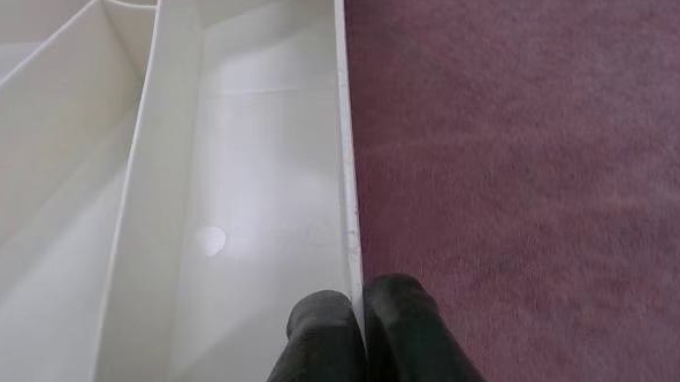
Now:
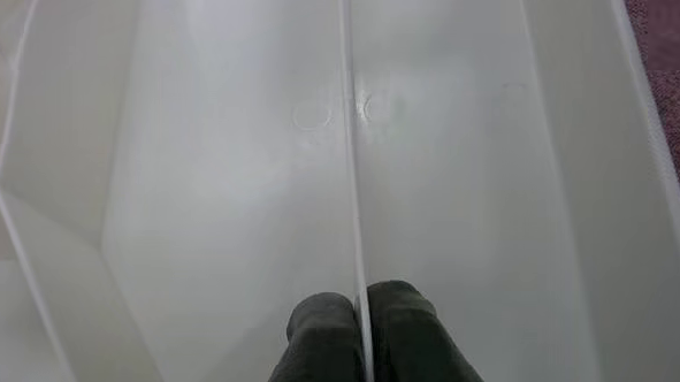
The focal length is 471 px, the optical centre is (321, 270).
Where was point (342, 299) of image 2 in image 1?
on the gripper
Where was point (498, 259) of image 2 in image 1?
out of view
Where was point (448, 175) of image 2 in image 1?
hidden
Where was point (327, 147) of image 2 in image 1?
hidden
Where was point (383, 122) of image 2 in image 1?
hidden
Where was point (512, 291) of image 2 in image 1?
out of view
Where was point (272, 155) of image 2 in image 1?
hidden
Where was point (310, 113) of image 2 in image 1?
hidden
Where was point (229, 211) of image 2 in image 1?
out of view
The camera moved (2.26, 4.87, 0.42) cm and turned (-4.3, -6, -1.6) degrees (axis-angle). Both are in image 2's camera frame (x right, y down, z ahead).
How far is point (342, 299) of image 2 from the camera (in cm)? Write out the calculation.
Same point in image 1: it moves with the camera, so can't triangulate
Estimated depth ≈ 8.9 cm
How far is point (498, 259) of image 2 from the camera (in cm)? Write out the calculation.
Same point in image 1: out of view, so can't triangulate
Estimated depth ≈ 11.9 cm
